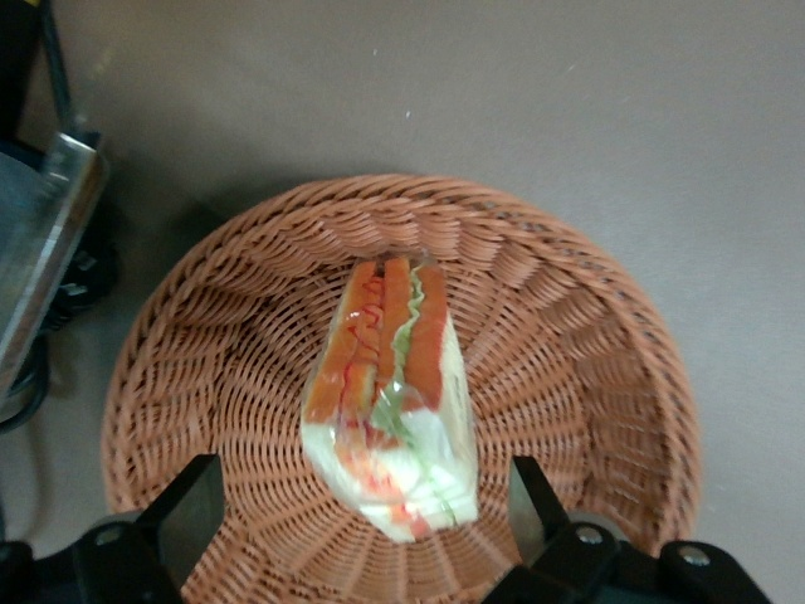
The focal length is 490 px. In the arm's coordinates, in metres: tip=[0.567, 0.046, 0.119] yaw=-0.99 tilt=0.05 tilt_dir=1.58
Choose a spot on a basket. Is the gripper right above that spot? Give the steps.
Basket: pixel (566, 327)
Spot straight below the gripper: (369, 464)
Offset right in the image ≈ 0.093 m
Offset up in the image ≈ 0.027 m
Image right, in the arm's axes = (cos(yaw), sin(yaw)) = (cos(-0.99), sin(-0.99)) = (0.549, -0.836)
Image up, in the arm's axes = (-sin(yaw), cos(yaw)) = (0.836, 0.549)
Move = offset right × image right + offset up × image up = 0.093 × (0.549, -0.836) + 0.027 × (0.836, 0.549) = (0.074, -0.063) m
Target = tip + move = (0.567, 0.046) + (0.074, -0.063) = (0.641, -0.017) m
Distance to move = √(0.074² + (-0.063)²) = 0.097 m
Lined up (within 0.02 m)? 0.097 ≥ 0.02, so no
